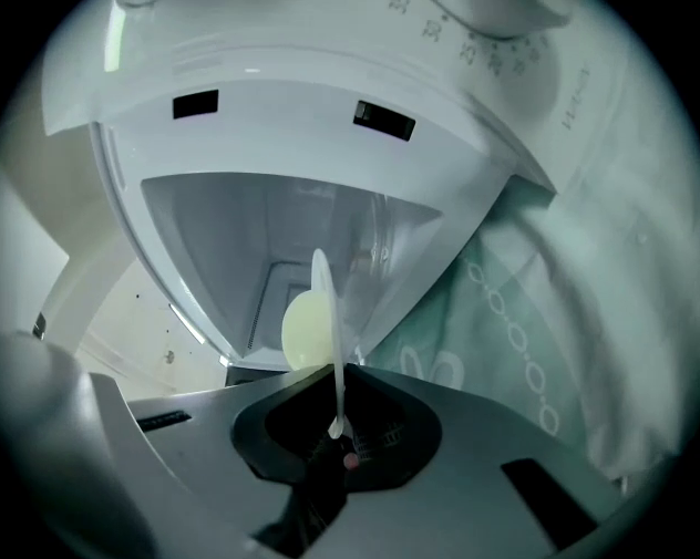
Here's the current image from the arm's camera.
Range to the surface at (307, 200)? -> 0.30 m
When you look at this photo, can you tell me which of the two, the surface at (286, 394) or the surface at (248, 323), is positioned farther away from the camera that took it? -> the surface at (248, 323)
Is the gap between the camera and the surface at (264, 327) smaller than 0.18 m? (Y/N) -> N
Distance of the surface at (218, 344) from the lens? -> 0.18 m
From where this photo was taken, how far away is the surface at (291, 197)? -> 0.29 m
Let me know the depth of the surface at (268, 317). -> 0.31 m
